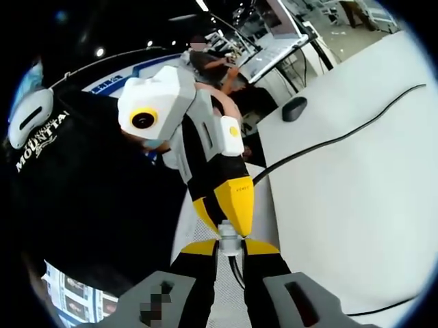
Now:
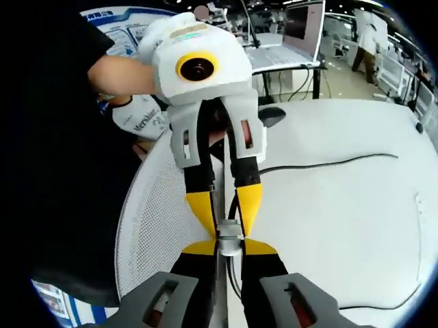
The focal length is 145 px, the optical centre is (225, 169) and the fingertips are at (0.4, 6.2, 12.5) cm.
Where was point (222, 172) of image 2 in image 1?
[266, 175]
